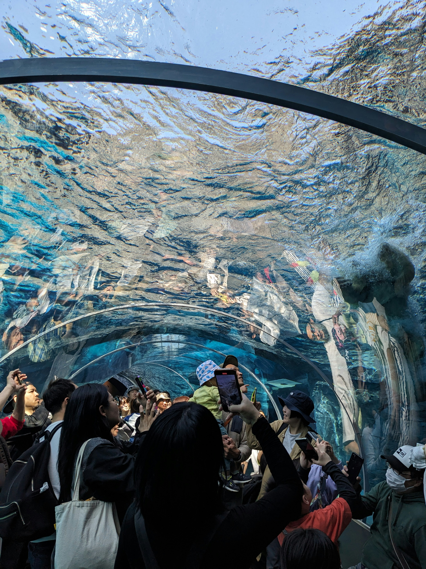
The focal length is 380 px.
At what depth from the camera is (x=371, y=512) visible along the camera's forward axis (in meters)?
3.88

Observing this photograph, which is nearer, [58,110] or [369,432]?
[58,110]

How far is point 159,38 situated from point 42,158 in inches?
104

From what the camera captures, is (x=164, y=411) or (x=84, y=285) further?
(x=84, y=285)

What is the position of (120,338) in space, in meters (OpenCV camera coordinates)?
(-3.49, 2.04, 14.44)

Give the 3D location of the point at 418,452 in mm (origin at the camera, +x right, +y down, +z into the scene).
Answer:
(1870, 1529, 3479)

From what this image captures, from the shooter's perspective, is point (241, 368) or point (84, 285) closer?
point (84, 285)

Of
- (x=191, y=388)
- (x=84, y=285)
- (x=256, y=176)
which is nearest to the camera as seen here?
(x=256, y=176)

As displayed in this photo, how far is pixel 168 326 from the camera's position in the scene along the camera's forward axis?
47.2 ft

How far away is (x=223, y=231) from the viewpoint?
24.4 ft

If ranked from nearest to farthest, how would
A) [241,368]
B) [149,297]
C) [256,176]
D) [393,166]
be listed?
[393,166], [256,176], [149,297], [241,368]

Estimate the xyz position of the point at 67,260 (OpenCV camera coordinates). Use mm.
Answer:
(-3089, -502, 8102)

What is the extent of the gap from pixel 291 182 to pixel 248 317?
5785 millimetres

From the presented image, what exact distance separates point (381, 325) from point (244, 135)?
3861 millimetres

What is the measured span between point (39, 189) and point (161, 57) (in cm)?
311

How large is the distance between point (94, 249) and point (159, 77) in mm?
5421

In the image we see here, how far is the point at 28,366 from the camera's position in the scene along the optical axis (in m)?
10.1

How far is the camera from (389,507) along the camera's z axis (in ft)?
12.1

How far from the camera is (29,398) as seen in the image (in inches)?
227

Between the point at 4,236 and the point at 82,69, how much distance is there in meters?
4.65

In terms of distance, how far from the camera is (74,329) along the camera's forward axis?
441 inches

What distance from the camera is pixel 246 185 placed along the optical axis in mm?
6211

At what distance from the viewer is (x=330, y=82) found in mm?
4344
